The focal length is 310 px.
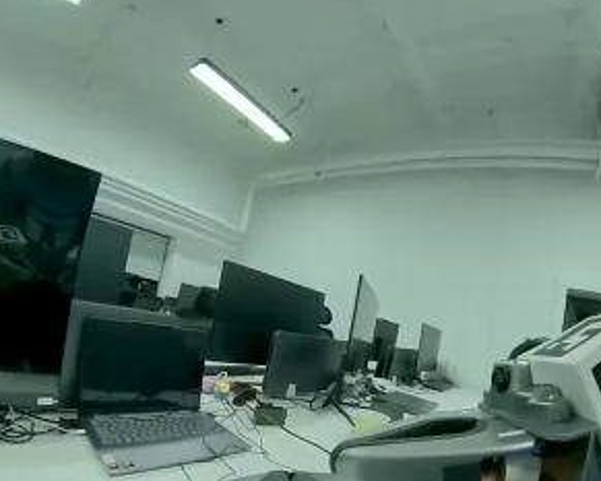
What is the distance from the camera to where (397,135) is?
354.7cm

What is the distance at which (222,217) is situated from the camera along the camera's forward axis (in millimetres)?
3989

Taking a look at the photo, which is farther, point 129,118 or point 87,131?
point 129,118

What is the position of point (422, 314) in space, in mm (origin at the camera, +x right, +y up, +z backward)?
(1159, -662, -2795)

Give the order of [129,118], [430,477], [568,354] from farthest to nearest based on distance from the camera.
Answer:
[129,118]
[568,354]
[430,477]

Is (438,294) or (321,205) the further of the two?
(321,205)

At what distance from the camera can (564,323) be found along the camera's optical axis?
2.165 metres

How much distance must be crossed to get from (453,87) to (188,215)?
10.030 feet

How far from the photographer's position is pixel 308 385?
113.8cm

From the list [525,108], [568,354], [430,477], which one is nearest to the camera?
[430,477]

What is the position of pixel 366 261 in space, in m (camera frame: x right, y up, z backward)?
(0.694, -0.203, -3.280)

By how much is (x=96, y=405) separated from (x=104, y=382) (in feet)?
0.174

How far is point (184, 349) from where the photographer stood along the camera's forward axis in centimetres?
69.9

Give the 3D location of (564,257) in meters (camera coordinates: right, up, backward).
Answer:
(2.281, -0.013, -2.309)

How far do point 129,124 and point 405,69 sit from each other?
2725mm

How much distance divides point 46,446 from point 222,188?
152.75 inches

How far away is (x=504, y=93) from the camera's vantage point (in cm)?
262.4

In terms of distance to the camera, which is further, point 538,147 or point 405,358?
point 538,147

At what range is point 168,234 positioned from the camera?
3.794 meters

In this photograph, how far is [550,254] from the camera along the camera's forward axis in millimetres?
2380

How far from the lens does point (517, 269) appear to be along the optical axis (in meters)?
2.493

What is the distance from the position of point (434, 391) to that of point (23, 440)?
219.0cm

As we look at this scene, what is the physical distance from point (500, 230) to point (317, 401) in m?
2.508
